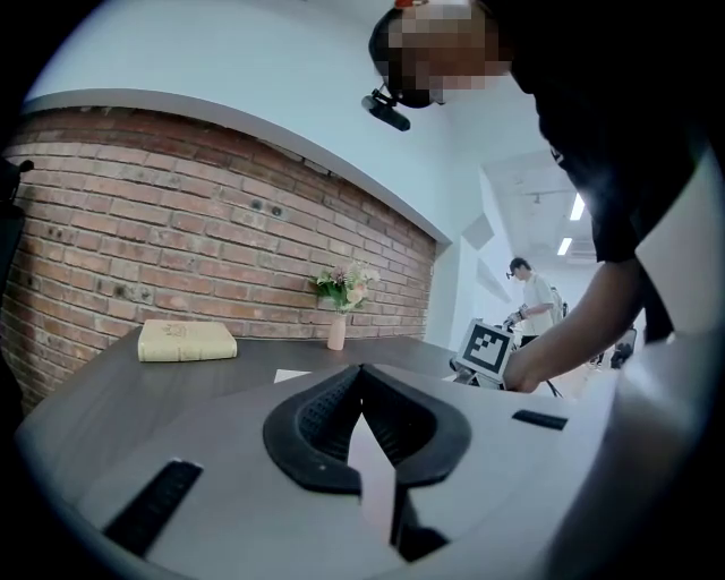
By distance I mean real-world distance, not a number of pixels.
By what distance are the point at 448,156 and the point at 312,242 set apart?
4.264 feet

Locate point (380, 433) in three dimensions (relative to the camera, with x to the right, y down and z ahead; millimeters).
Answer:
(10, 87, 82)

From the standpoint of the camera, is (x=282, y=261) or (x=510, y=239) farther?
(x=510, y=239)

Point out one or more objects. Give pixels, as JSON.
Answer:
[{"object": "red brick wall", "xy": [170, 228]}, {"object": "person", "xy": [529, 296]}]

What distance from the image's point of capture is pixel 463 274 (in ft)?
3.616

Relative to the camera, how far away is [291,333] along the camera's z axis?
1.942 feet

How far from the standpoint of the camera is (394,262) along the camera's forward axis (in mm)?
929

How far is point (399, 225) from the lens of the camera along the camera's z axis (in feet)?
3.069

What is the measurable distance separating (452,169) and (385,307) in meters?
1.226

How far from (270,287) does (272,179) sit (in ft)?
1.256

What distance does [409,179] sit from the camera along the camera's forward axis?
765mm

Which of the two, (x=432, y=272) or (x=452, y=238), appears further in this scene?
(x=432, y=272)

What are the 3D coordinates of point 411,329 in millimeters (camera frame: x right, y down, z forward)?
(322, 282, 1072)

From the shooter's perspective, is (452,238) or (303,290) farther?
(452,238)

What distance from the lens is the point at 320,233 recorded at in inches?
25.35

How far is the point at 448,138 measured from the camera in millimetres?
1100

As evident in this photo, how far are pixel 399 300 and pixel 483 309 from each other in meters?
2.270

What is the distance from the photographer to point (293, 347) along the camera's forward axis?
0.526 m
